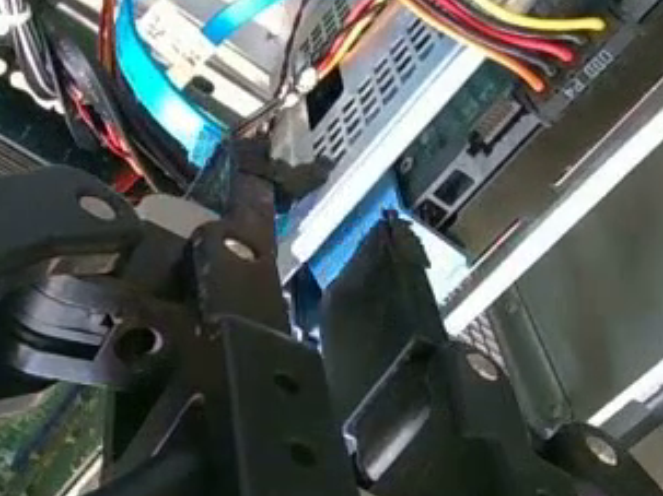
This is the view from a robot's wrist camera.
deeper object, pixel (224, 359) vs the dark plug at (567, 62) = dark plug at (567, 62)
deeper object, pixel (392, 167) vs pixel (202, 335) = pixel (392, 167)
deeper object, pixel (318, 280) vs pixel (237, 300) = pixel (318, 280)
